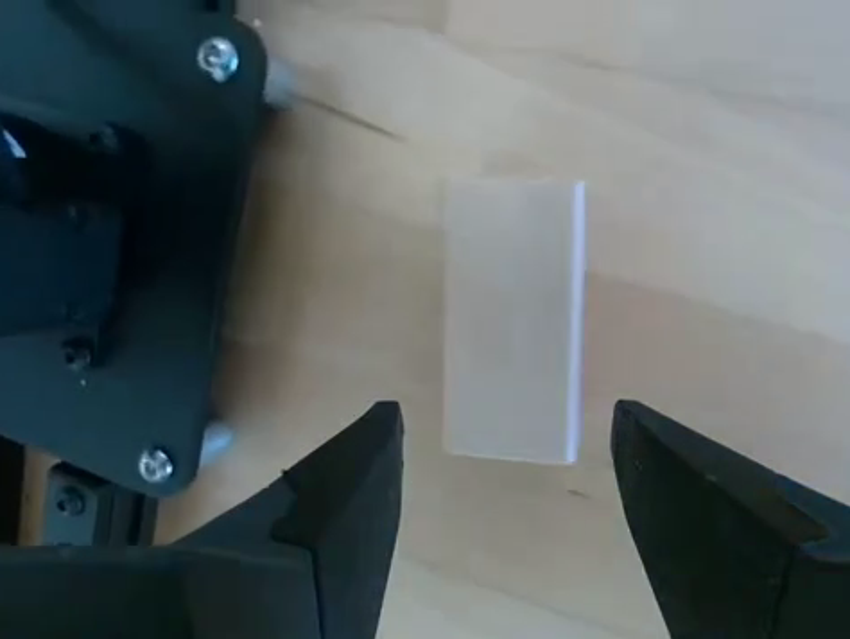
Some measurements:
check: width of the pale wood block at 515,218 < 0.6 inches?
No.
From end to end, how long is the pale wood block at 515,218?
2.9 inches.
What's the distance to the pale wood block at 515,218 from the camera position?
5.9 inches.
